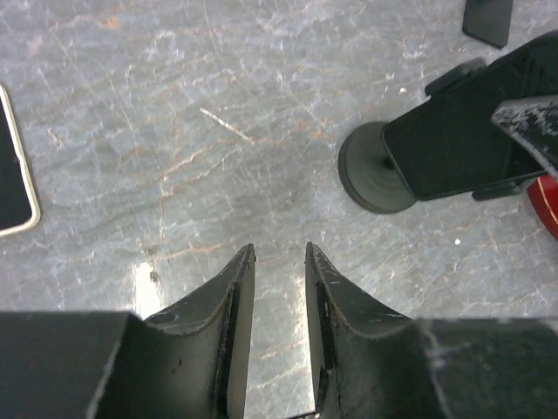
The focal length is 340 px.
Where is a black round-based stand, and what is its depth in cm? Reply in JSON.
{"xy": [370, 179], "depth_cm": 39.3}
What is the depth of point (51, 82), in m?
0.345
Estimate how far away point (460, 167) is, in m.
0.264
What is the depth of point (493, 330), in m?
0.034
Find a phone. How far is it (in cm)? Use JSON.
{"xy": [20, 213], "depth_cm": 31.2}
